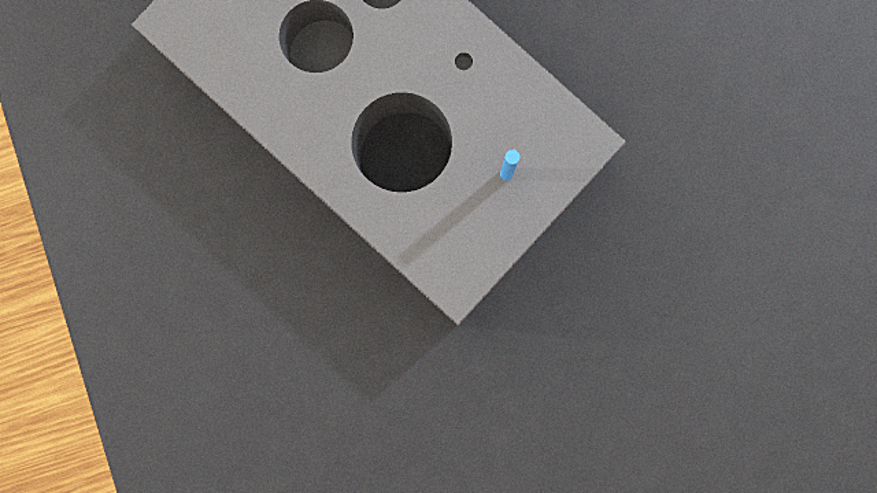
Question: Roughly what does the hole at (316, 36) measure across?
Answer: 2.8 centimetres

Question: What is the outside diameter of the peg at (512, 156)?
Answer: 0.5 centimetres

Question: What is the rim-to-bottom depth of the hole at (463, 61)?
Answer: 0.6 centimetres

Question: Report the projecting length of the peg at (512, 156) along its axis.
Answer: 4.2 centimetres

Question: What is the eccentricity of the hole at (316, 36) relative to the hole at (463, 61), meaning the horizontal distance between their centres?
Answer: 5.7 centimetres

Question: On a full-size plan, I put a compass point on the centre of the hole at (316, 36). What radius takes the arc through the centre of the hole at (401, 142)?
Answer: 5.2 centimetres

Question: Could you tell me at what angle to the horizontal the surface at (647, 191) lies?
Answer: 0°

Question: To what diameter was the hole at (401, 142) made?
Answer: 3.8 centimetres

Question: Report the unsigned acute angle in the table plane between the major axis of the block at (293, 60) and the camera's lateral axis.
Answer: 43°

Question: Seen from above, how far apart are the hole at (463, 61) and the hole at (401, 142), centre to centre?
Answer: 3.9 centimetres

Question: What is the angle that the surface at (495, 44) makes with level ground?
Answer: 0°

